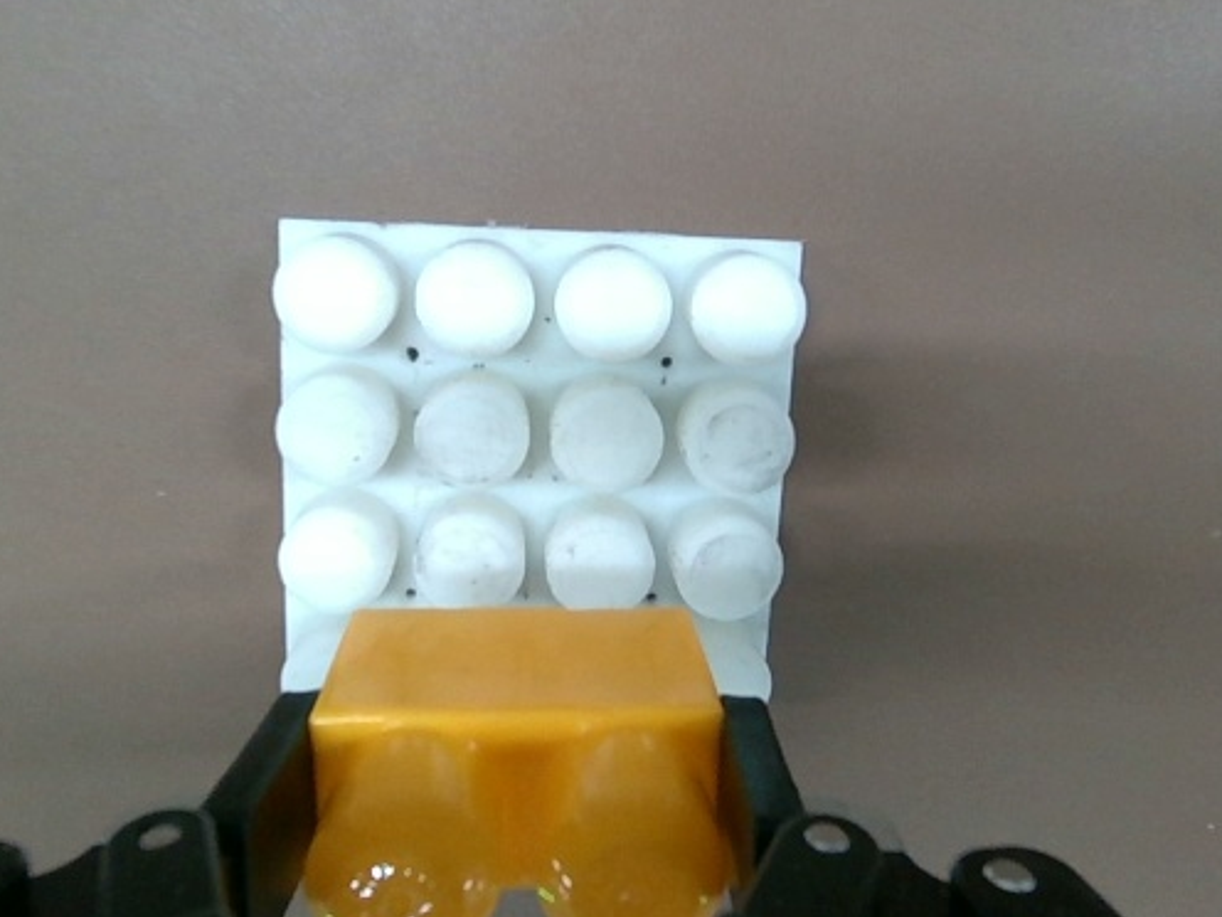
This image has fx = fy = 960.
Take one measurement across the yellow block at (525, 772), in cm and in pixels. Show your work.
Physical size: about 4.7 cm
Edges: (523, 607), (527, 888)
Size in the image = sqrt((527 - 523)^2 + (888 - 607)^2) = 281 px
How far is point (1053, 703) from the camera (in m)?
0.271
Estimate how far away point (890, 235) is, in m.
0.242
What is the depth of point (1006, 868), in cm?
10.4
